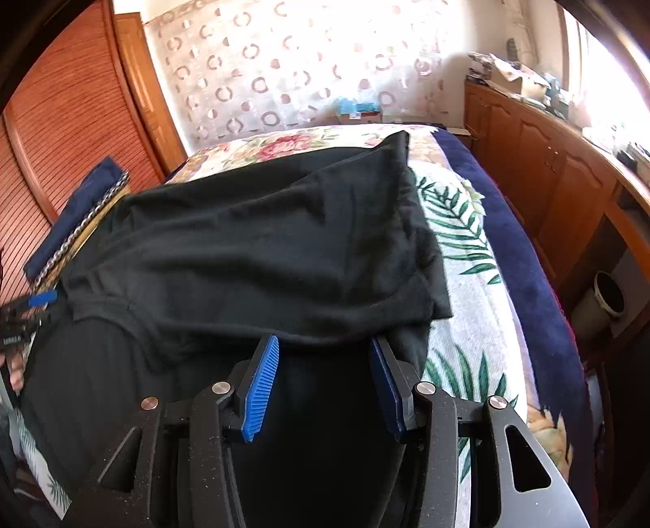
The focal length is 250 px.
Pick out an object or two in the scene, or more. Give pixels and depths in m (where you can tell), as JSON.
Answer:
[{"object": "black T-shirt", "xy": [264, 243], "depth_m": 0.181}, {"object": "slatted wardrobe", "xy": [61, 121]}, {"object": "bucket", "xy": [605, 300]}, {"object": "wooden cabinet", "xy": [548, 182]}, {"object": "floral bedspread", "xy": [459, 243]}]

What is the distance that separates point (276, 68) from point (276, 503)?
209.7cm

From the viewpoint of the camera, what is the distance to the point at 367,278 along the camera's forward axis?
14.3 centimetres

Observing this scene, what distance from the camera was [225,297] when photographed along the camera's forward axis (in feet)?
0.54

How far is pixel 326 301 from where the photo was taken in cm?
14.5

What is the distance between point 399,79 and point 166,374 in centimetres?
202.6

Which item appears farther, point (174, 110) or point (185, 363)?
point (174, 110)

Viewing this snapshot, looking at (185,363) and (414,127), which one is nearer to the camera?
(185,363)

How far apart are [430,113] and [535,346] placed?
1.84 meters

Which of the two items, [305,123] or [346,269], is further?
[305,123]

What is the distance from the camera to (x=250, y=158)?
1.06 meters

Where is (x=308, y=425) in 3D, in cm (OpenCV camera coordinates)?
(-0.8, 6.9, 11.2)

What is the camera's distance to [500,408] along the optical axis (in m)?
0.06

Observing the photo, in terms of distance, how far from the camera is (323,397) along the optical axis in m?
0.12

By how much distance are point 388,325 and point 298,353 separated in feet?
0.16

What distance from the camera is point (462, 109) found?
4.680 feet

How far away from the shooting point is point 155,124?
1461 millimetres

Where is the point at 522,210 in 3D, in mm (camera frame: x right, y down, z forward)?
(1094, -395, 1082)
